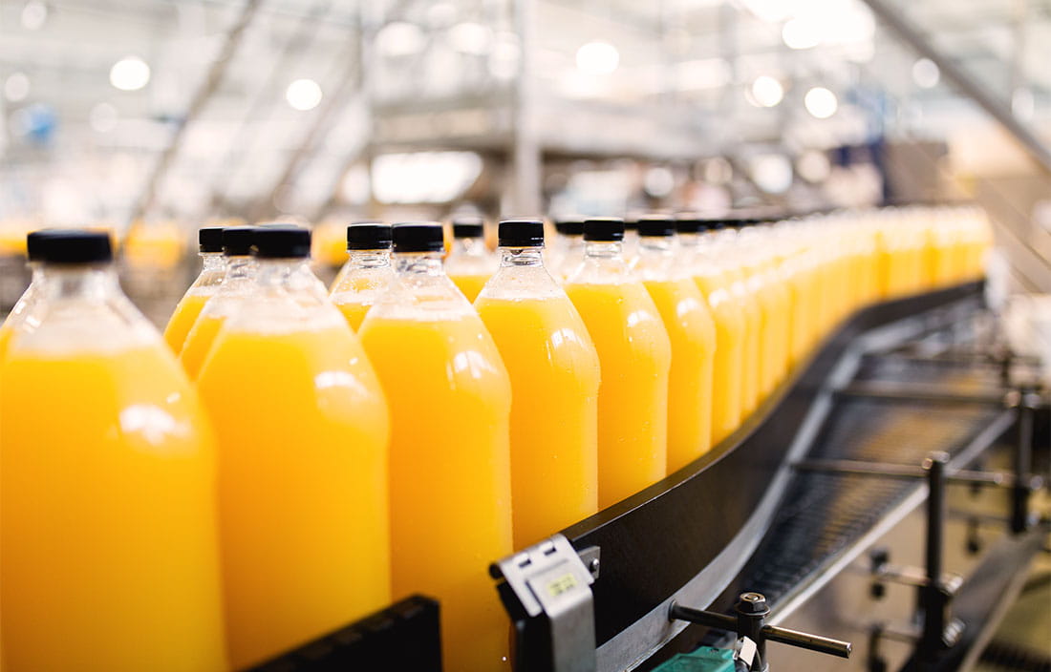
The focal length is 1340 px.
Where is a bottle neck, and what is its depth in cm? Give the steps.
Position in the image: (79, 282)
Edge pixels: (35, 279), (117, 283)
Size in pixels = sqrt((117 - 35)**2 + (283 - 279)**2) = 82 px
Actual size ~ 4.0 cm
Distance = focal length * actual size / size in pixels = 1340 * 4.0 / 82 = 65.4 cm
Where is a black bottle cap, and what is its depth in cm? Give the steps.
Position in the image: (71, 247)
Edge pixels: (27, 245), (113, 247)
Size in pixels = sqrt((113 - 27)**2 + (247 - 245)**2) = 86 px
Actual size ~ 4.1 cm
Distance = focal length * actual size / size in pixels = 1340 * 4.1 / 86 = 63.9 cm
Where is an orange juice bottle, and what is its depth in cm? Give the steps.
Position in the image: (544, 387)
Edge pixels: (522, 220), (563, 525)
Size in pixels = sqrt((563 - 522)**2 + (525 - 220)**2) = 308 px
Actual size ~ 19.0 cm
Distance = focal length * actual size / size in pixels = 1340 * 19.0 / 308 = 82.7 cm
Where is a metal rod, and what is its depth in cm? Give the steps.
Position in the image: (934, 556)
Edge pixels: (933, 652), (936, 452)
Size in pixels = sqrt((936 - 933)**2 + (652 - 452)**2) = 200 px
Actual size ~ 18.3 cm
Distance = focal length * actual size / size in pixels = 1340 * 18.3 / 200 = 122.6 cm
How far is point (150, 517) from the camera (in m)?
0.633
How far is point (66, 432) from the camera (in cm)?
62.8
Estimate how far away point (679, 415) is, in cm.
98.7
